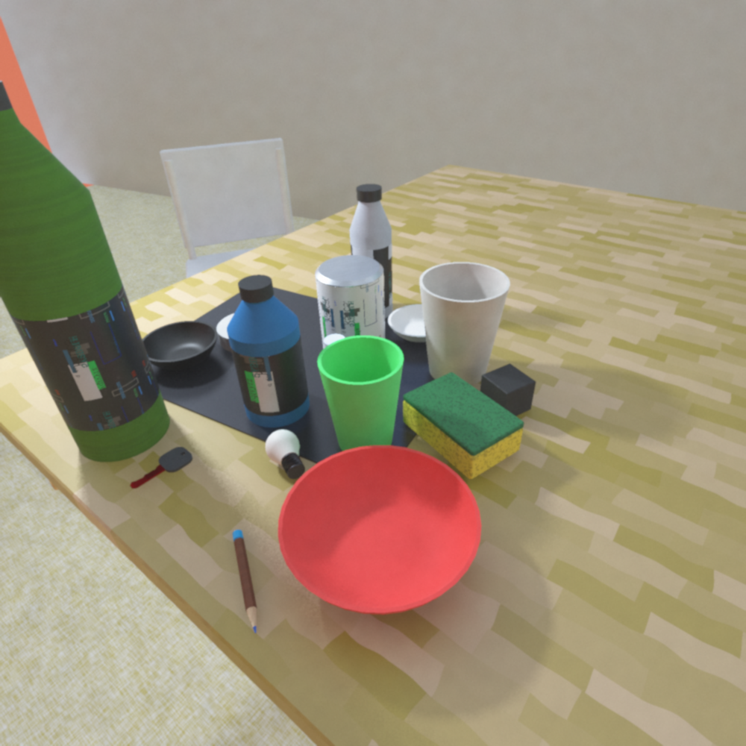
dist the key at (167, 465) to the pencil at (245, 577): 0.155 metres
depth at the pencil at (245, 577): 0.380 metres
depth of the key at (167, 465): 0.481 metres
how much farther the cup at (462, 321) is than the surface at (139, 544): 0.086 metres
